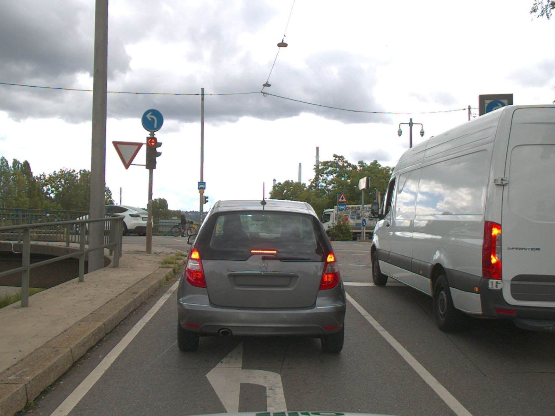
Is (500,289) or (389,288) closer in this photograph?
(500,289)

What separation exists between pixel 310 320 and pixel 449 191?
9.80 feet

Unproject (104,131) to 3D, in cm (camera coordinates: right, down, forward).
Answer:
(-369, -155, 1190)

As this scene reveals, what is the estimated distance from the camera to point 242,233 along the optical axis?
279 inches

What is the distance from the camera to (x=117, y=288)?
8.75 metres

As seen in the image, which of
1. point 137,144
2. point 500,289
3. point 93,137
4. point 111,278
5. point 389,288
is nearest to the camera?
point 500,289

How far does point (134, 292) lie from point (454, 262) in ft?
15.3

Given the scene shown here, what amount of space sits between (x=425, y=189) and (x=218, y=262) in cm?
419

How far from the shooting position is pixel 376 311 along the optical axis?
27.8 ft

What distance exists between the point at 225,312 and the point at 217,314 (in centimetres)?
8

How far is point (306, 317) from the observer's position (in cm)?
537

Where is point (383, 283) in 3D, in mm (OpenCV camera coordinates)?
(2093, 1425, 11059)

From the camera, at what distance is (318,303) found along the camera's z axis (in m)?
5.55

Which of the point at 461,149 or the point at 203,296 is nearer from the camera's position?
the point at 203,296

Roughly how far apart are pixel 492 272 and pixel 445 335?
133cm

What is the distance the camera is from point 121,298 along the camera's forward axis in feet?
25.8

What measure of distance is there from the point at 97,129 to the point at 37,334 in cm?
694

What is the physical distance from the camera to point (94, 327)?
6045 mm

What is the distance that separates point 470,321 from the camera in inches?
258

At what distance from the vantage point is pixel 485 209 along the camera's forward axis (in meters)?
6.14

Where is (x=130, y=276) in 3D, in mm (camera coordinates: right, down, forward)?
(-2731, 1214, 10404)

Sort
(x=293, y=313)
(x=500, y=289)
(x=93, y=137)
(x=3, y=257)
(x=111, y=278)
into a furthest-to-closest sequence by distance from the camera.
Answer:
(x=3, y=257), (x=93, y=137), (x=111, y=278), (x=500, y=289), (x=293, y=313)

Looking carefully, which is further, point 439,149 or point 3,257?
point 3,257
